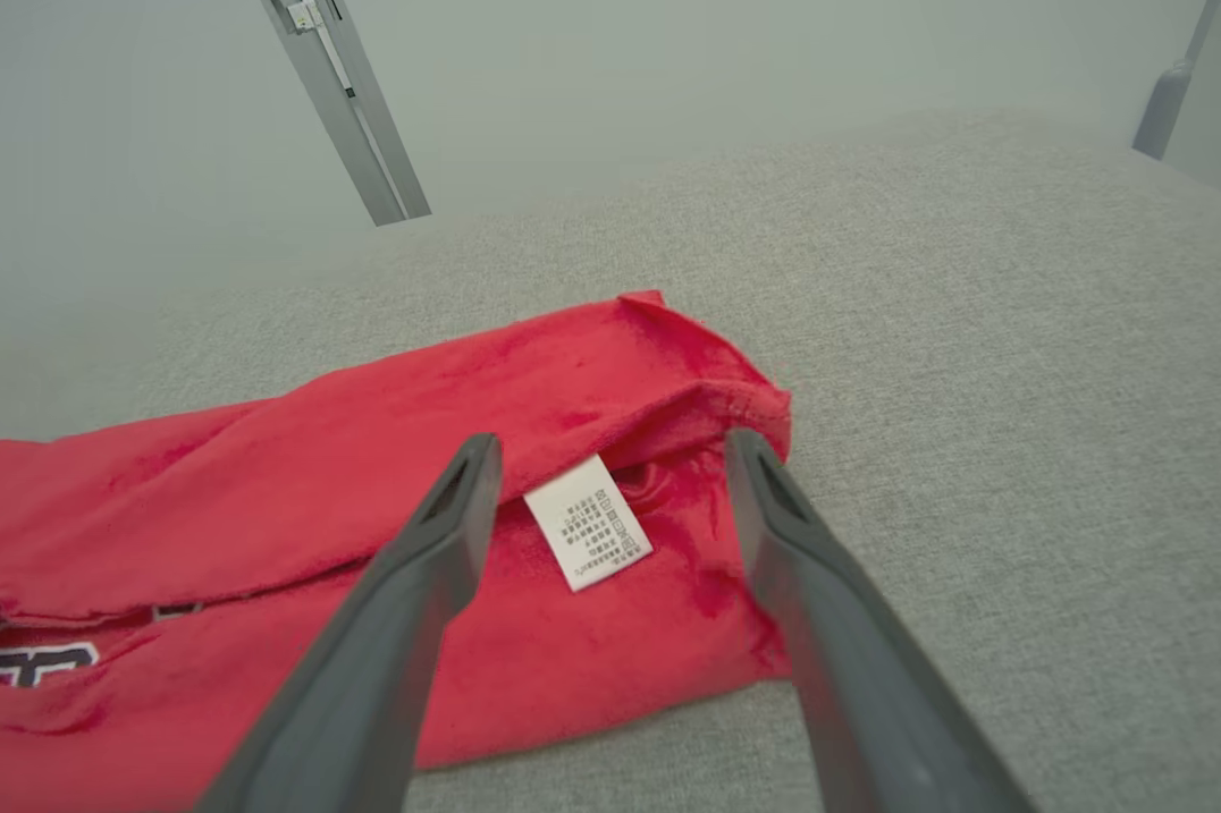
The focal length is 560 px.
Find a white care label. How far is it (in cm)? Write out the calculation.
Pixel: (579, 508)
Endpoints: (559, 476), (614, 573)
Apparent size = sqrt((614 - 559)^2 + (573 - 476)^2) = 112 px
Real size: about 3.1 cm
Distance = focal length * real size / apparent size = 560 * 3.1 / 112 = 15.5 cm
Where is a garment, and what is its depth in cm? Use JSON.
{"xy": [145, 550], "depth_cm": 19.3}
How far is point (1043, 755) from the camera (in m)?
0.124
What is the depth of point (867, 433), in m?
0.188
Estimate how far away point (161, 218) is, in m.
0.708
